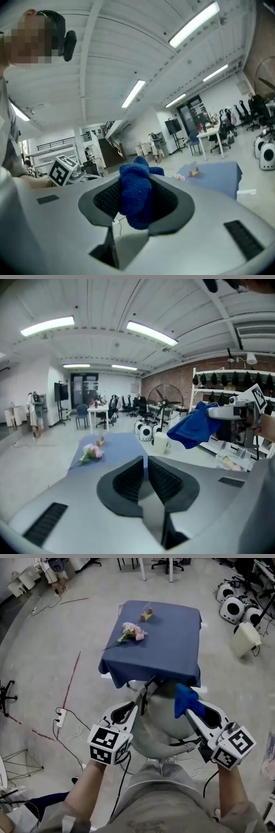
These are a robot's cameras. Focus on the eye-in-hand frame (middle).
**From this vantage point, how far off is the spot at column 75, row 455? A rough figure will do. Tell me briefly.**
56 centimetres, roughly.

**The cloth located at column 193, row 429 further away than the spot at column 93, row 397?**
no

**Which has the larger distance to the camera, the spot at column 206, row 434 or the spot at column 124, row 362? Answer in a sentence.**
The spot at column 124, row 362 is further away.

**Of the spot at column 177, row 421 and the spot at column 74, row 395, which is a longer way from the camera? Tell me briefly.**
The spot at column 74, row 395, by depth.

